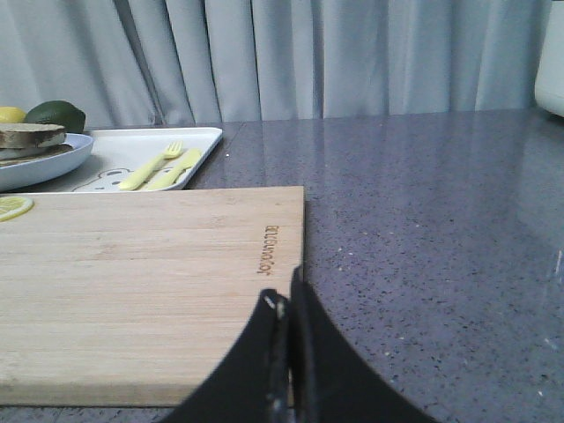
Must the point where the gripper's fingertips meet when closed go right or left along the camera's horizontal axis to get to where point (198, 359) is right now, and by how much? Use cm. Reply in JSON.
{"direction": "left", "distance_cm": 4.2}

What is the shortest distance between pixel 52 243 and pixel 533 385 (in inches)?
12.74

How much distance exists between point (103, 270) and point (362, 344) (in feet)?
0.573

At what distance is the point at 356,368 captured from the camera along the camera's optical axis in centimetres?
7.5

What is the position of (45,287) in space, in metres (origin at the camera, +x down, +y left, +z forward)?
(0.055, 0.148, 0.277)

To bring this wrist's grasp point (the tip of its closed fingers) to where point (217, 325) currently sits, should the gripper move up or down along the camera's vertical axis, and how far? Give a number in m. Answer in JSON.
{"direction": "down", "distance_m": 0.035}

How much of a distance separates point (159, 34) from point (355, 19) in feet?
1.042

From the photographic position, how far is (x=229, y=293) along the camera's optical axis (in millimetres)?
259

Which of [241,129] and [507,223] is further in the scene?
[241,129]

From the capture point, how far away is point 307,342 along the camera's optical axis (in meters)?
0.084

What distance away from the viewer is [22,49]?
737 millimetres

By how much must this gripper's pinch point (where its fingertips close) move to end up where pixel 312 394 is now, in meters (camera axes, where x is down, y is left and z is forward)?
(-0.002, -0.002, -0.049)

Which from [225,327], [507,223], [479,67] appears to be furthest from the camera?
[479,67]

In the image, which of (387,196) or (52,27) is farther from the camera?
(52,27)

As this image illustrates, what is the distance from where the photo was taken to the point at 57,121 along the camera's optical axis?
2.049 ft

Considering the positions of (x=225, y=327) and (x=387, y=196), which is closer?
(x=225, y=327)

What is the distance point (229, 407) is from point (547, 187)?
1.463ft

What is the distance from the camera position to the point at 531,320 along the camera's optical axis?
247mm

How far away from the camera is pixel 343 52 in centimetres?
70.1

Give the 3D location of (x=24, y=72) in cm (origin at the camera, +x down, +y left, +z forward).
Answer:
(-22.1, 43.9, 75.4)

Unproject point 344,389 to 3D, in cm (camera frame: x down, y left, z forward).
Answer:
(2.9, -1.0, 6.8)

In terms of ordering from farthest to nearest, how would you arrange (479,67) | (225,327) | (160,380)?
1. (479,67)
2. (225,327)
3. (160,380)

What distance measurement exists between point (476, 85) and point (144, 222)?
1.949ft

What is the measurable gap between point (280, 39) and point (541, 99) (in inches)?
15.81

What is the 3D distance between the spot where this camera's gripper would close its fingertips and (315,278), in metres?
0.183

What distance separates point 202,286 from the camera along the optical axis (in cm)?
26.8

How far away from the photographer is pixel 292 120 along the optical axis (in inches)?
29.68
